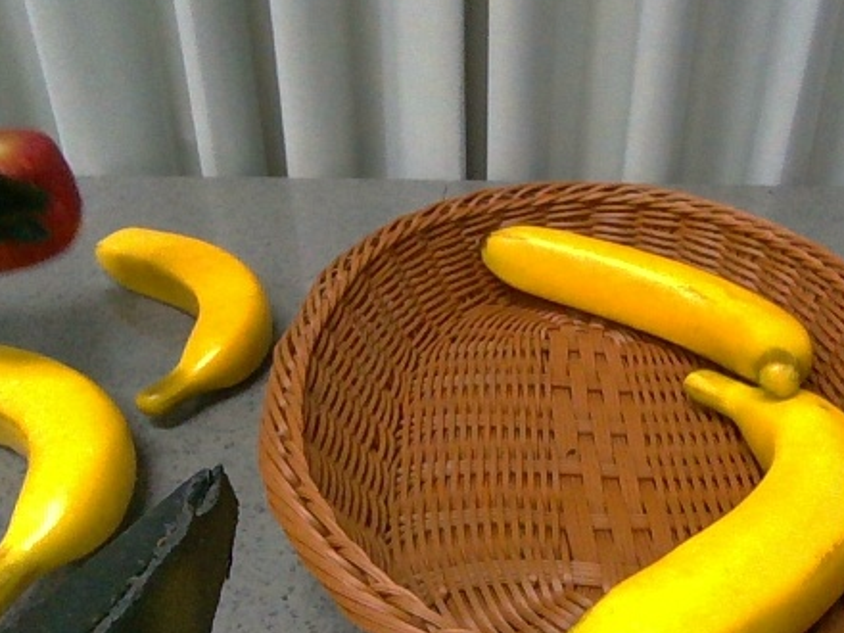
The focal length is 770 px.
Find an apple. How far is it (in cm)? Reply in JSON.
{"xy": [25, 154], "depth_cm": 35.5}
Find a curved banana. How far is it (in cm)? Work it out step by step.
Pixel: (660, 296)
Edges: (496, 231), (810, 361)
Span in pixels = sqrt((810 - 496)**2 + (361 - 231)**2) = 340 px
Physical span ~ 16.9 cm
Distance = focal length * physical span / span in pixels = 770 * 16.9 / 340 = 38.3 cm
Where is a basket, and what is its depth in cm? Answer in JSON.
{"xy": [482, 449], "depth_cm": 32.5}
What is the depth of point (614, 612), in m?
0.220
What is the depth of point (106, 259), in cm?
46.6
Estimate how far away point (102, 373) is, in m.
0.396
